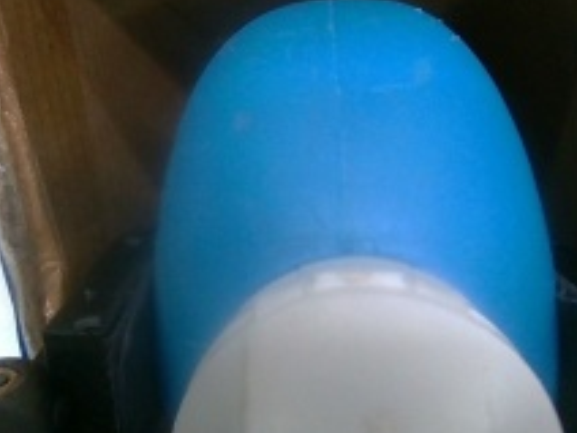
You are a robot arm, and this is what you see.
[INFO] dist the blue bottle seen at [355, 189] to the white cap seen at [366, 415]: 2.8 cm
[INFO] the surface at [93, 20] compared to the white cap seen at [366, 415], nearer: the white cap seen at [366, 415]
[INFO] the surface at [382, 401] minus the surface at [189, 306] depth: -2.1 cm
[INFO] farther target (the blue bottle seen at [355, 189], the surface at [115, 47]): the surface at [115, 47]
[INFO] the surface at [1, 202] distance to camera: 7.6 cm
